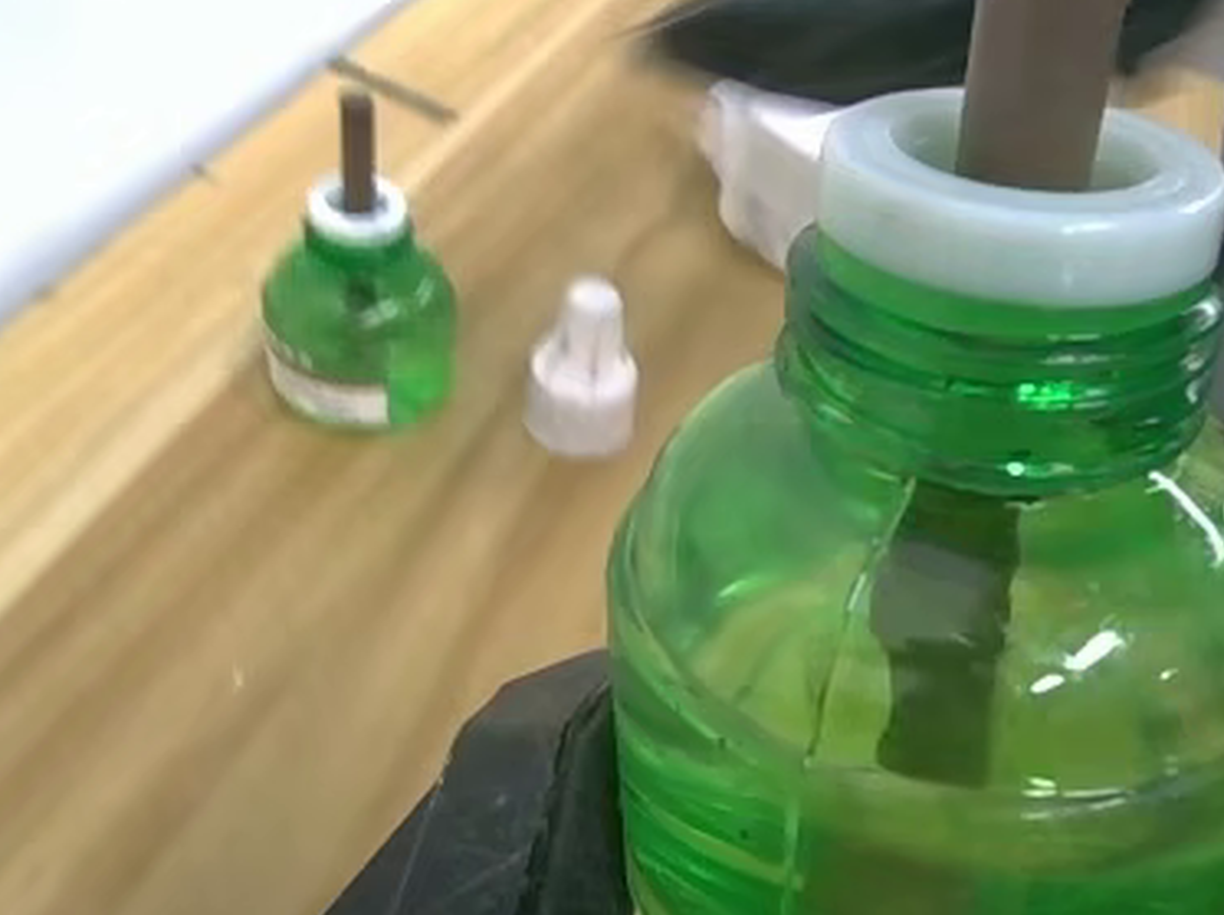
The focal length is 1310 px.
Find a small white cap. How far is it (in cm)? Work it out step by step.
Pixel: (579, 355)
Edge pixels: (582, 277), (582, 457)
Size in the image = 457 − 277 = 180 px
Actual size ≈ 4.3 cm
Depth = focal length × actual size ÷ size in the image = 1310 × 4.3 ÷ 180 = 31.3 cm
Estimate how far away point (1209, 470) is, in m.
0.075
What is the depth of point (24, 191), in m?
0.302
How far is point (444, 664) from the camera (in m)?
0.271
